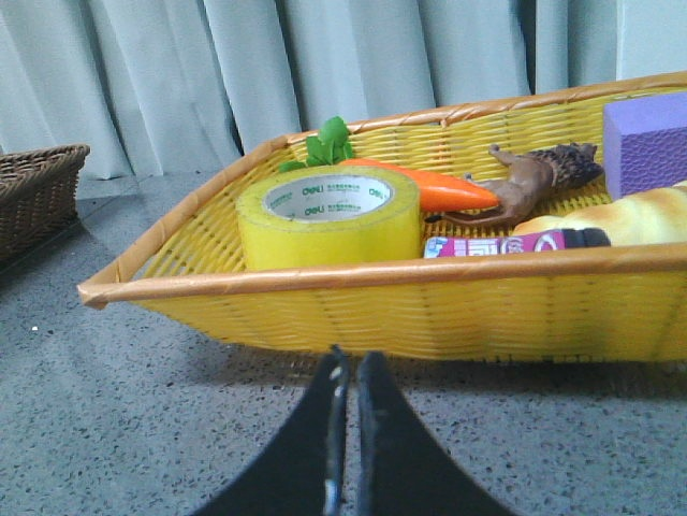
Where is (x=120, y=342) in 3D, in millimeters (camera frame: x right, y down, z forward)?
(-138, 58, 322)

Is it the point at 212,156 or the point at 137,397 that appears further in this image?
the point at 212,156

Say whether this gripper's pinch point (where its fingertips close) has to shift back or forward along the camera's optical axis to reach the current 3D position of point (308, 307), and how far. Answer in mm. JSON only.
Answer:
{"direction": "forward", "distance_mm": 106}

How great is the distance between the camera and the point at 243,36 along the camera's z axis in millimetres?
598

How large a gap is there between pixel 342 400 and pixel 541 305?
129mm

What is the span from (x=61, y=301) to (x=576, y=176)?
15.10 inches

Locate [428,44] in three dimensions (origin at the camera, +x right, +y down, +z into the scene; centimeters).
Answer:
(9.0, -22.5, 58.9)

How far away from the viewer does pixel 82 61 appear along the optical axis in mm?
654

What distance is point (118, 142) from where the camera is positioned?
2.301 feet

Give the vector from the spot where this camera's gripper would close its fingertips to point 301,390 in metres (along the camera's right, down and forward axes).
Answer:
(-0.023, 0.037, 0.136)

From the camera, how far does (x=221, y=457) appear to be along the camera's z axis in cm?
22.4

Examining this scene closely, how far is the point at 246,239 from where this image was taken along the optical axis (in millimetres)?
300

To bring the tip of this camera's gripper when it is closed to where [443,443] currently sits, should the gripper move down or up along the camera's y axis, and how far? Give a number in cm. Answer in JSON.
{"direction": "down", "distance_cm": 4.6}

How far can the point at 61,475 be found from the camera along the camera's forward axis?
0.229m

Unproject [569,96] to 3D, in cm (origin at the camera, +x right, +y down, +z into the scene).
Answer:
(17.0, -11.6, 40.7)

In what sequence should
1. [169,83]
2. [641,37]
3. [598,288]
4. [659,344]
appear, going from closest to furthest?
[598,288]
[659,344]
[641,37]
[169,83]

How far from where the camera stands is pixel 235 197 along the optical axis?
1.262 ft

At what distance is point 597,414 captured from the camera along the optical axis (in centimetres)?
21.1

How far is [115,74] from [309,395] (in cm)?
68.3

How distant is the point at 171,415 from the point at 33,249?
33.7 centimetres

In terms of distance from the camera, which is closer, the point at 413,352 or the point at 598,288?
the point at 598,288

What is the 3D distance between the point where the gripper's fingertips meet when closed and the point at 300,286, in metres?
0.093

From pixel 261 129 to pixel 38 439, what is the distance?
45.7cm

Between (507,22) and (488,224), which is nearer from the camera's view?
(488,224)

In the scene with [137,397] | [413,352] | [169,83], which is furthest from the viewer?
[169,83]

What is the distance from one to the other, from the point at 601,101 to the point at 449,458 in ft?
1.298

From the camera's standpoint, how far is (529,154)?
386 millimetres
